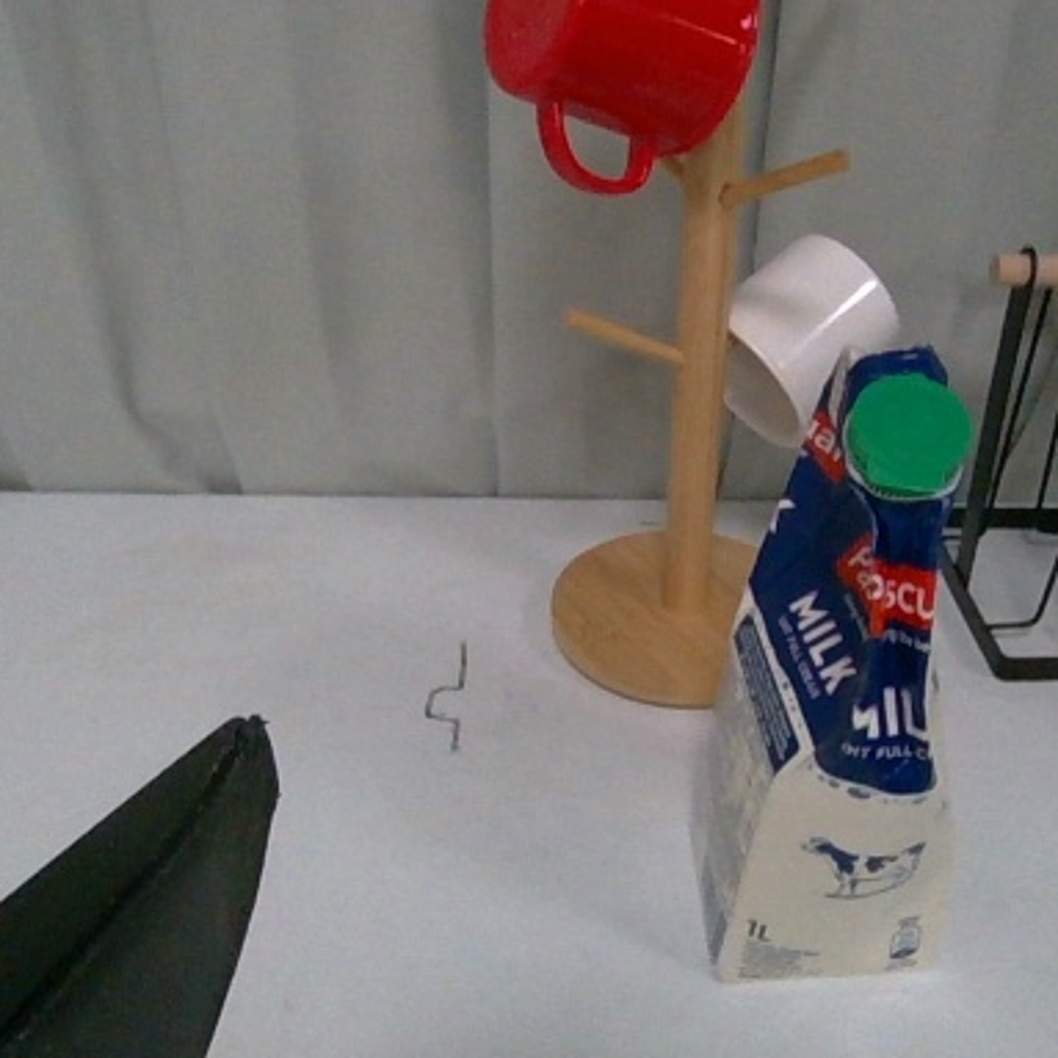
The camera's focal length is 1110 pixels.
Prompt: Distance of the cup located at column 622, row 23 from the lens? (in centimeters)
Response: 35.0

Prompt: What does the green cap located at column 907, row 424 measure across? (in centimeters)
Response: 3.1

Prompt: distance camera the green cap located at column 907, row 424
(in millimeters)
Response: 280

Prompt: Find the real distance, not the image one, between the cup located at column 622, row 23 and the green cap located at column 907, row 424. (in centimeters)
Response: 16.6

